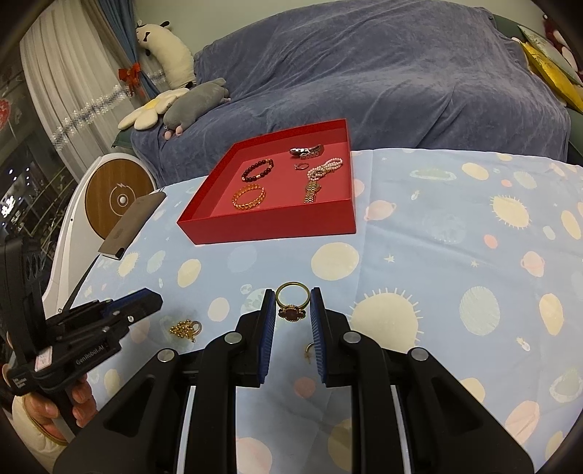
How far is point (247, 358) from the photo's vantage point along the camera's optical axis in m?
0.072

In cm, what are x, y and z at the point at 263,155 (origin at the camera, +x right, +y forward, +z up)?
(-6.1, 45.2, 17.2)

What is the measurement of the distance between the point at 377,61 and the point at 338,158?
0.858 meters

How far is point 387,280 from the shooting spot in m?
0.197

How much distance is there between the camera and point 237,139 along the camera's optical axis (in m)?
0.855

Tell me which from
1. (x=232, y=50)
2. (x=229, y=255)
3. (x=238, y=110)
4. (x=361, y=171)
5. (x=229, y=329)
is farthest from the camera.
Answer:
(x=232, y=50)

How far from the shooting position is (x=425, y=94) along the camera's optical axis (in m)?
0.546

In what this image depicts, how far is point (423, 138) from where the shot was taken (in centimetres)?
61.4

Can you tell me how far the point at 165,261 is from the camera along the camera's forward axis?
32.4cm

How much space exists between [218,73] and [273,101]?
0.743 m

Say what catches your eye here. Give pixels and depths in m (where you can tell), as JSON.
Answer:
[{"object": "red stone", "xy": [292, 305]}, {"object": "small gold earring", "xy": [307, 351], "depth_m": 0.177}, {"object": "red tray", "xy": [270, 226], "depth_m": 0.263}]

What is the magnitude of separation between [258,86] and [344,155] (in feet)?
3.328

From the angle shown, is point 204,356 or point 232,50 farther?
point 232,50

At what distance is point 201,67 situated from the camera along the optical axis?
117.2 centimetres

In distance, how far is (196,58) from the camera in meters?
1.165

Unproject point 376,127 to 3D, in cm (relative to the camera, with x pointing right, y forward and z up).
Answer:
(28.8, 65.8, 37.2)

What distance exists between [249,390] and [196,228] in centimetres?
21.8

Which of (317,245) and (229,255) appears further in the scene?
(229,255)
